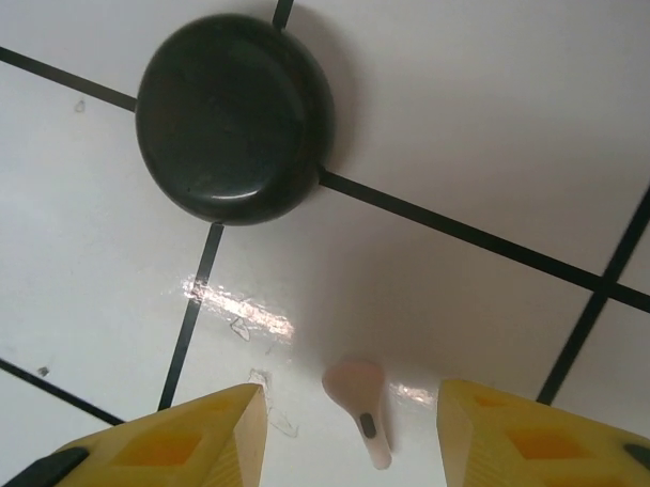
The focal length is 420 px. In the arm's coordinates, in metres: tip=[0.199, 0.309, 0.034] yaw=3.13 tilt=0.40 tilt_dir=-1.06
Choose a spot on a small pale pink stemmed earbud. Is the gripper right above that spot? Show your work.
Small pale pink stemmed earbud: pixel (361, 406)
Going straight down, the gripper lands at: (368, 362)
Gap right in the image ≈ -0.001 m
Gap up in the image ≈ -0.010 m
Image right, in the arm's axes = (cos(yaw), sin(yaw)) = (cos(3.13), sin(3.13)) = (-1.000, 0.012)
Image up, in the arm's axes = (-sin(yaw), cos(yaw)) = (-0.012, -1.000)
Move = gap right × image right + gap up × image up = -0.001 × (-1.000, 0.012) + (-0.010) × (-0.012, -1.000) = (0.001, 0.010) m
Goal = tip + move = (0.199, 0.309) + (0.001, 0.010) = (0.200, 0.319) m
Distance to move = √(0.001² + 0.010²) = 0.010 m
Lined up (within 0.02 m)? 0.010 < 0.02, so yes
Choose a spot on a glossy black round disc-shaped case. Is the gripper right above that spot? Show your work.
Glossy black round disc-shaped case: pixel (235, 115)
Going straight down, the gripper lands at: (368, 362)
Gap right in the image ≈ -0.027 m
Gap up in the image ≈ 0.064 m
Image right, in the arm's axes = (cos(yaw), sin(yaw)) = (cos(3.13), sin(3.13)) = (-1.000, 0.012)
Image up, in the arm's axes = (-sin(yaw), cos(yaw)) = (-0.012, -1.000)
Move = gap right × image right + gap up × image up = -0.027 × (-1.000, 0.012) + 0.064 × (-0.012, -1.000) = (0.026, -0.064) m
Goal = tip + move = (0.199, 0.309) + (0.026, -0.064) = (0.225, 0.245) m
Distance to move = √(0.026² + (-0.064)²) = 0.069 m
Lined up (within 0.02 m)? 0.069 ≥ 0.02, so no
